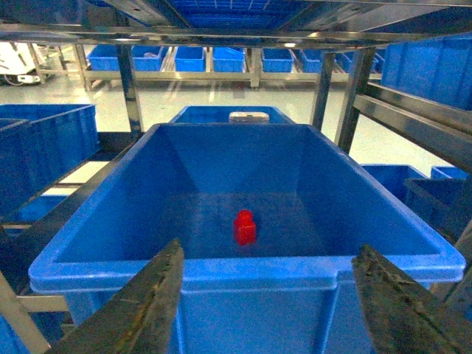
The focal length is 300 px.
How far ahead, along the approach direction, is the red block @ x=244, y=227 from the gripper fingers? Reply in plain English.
Projected onto the approach axis, the distance from the fingertips to the red block @ x=244, y=227 comes to 0.331m.
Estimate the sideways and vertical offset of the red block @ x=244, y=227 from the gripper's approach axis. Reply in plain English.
In the gripper's own frame, pointing the fingers straight at the red block @ x=244, y=227 calls for a shift of 0.008m left and 0.256m down.
